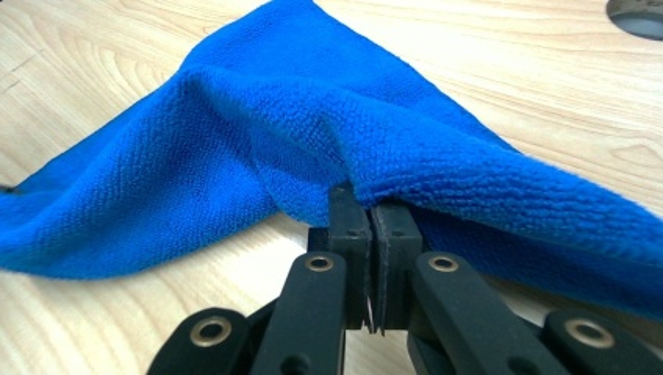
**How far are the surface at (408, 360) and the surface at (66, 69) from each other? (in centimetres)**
Approximately 31.9 centimetres.

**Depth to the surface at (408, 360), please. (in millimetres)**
120 millimetres or so.

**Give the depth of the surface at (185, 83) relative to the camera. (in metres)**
It's roughly 0.138 metres from the lens.

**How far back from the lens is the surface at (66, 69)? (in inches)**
Estimated at 10.5 inches.

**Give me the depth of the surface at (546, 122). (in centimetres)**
Somewhere near 15.8 centimetres.

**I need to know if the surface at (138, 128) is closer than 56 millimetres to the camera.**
No

